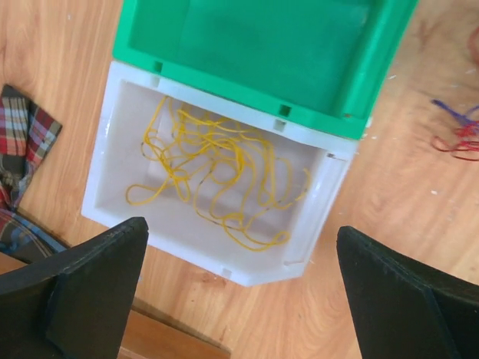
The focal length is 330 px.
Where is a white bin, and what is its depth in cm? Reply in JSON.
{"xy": [185, 235], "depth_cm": 25.9}
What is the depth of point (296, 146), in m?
0.28
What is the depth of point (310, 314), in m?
0.32
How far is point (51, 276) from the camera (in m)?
0.08
